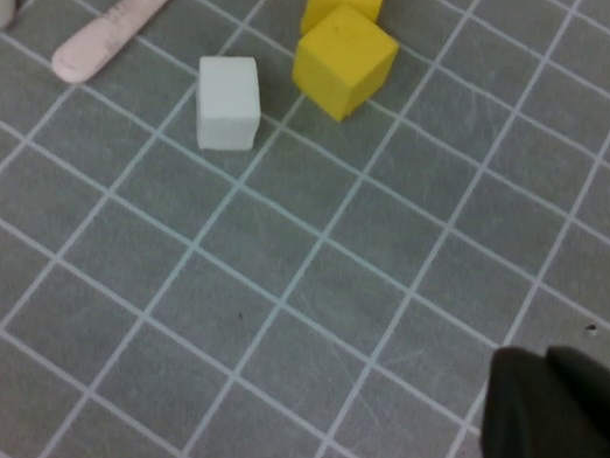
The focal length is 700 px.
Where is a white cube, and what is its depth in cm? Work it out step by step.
Position in the image: (229, 104)
Edges: (228, 57), (228, 150)
Span in pixels = 150 − 57 = 93 px
Physical span ≈ 4.5 cm
Depth = focal length × physical span / span in pixels = 700 × 4.5 / 93 = 33.9 cm
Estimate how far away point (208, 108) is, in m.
0.323
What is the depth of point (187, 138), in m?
0.357
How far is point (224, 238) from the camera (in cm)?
34.0
